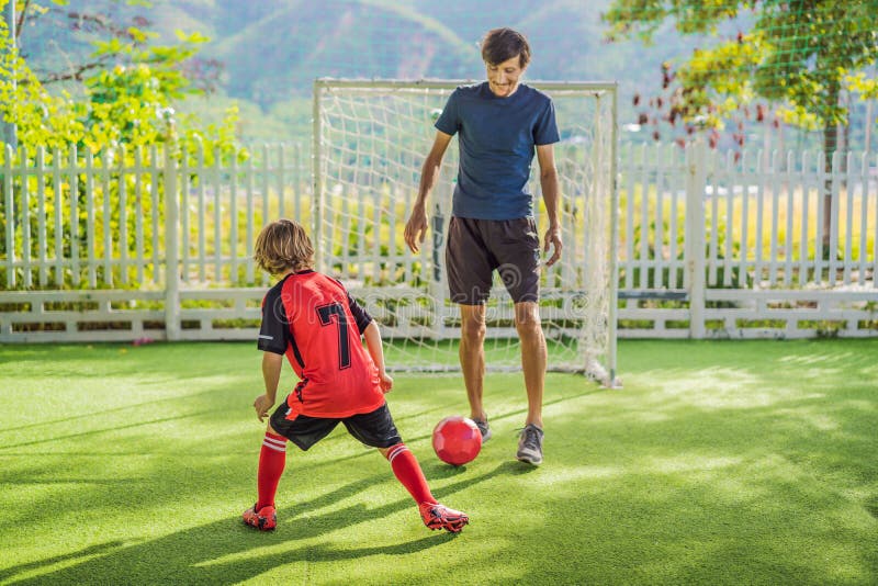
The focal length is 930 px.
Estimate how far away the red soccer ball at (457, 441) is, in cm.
357.0
